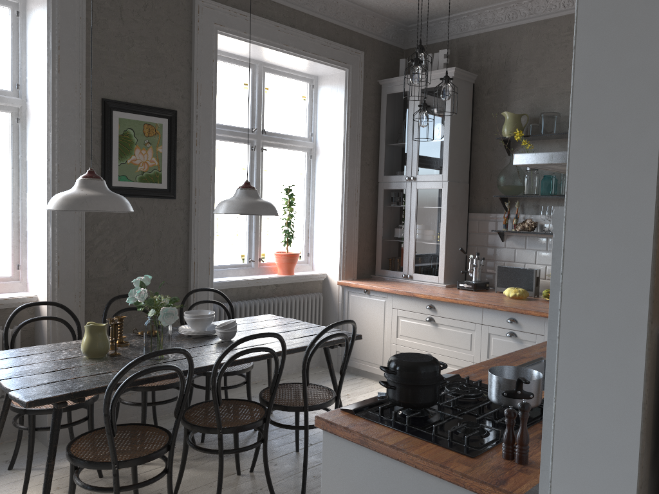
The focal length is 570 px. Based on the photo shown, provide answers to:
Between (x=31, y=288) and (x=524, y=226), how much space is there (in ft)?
12.0

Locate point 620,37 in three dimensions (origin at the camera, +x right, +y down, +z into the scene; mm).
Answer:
(510, -400, 1090)

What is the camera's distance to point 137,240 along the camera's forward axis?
3.84 metres

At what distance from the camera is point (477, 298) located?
4.38 meters

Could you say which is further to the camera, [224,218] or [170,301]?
[224,218]

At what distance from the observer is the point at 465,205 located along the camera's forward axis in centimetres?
518

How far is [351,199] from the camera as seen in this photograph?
530cm

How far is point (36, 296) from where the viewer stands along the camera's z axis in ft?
11.7

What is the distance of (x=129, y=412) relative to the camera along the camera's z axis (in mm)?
3865

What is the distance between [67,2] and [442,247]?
3.31 metres

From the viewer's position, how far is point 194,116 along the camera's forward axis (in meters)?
4.05

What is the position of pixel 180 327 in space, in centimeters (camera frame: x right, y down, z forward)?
(-104, 48, 341)

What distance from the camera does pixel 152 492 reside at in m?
2.97

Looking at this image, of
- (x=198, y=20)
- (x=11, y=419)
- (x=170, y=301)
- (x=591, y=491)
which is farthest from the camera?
(x=198, y=20)

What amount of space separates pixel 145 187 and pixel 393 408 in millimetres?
2681

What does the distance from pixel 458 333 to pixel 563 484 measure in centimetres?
324

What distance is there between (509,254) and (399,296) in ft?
3.44

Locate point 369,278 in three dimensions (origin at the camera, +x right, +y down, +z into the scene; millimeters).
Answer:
(143, 306, 5467)

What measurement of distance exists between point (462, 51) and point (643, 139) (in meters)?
4.56

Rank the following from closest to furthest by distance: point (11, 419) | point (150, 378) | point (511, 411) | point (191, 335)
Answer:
point (511, 411)
point (150, 378)
point (191, 335)
point (11, 419)

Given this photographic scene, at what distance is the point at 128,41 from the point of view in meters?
3.71

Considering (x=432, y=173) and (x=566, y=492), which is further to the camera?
(x=432, y=173)
